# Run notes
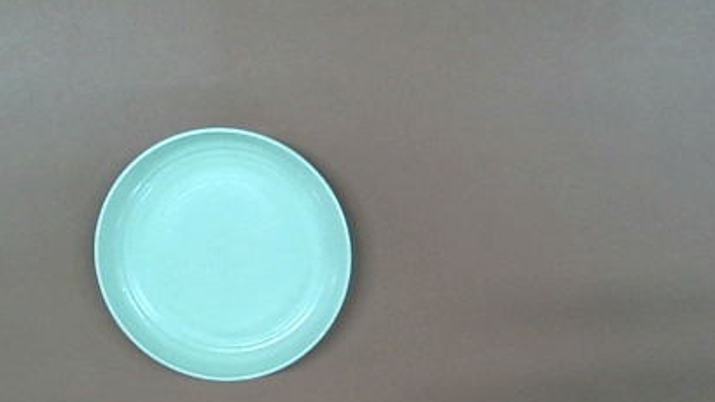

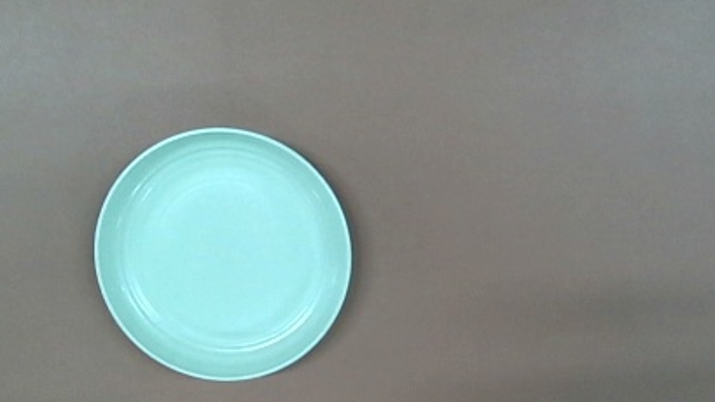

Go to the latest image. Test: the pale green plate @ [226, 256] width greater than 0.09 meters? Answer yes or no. Yes
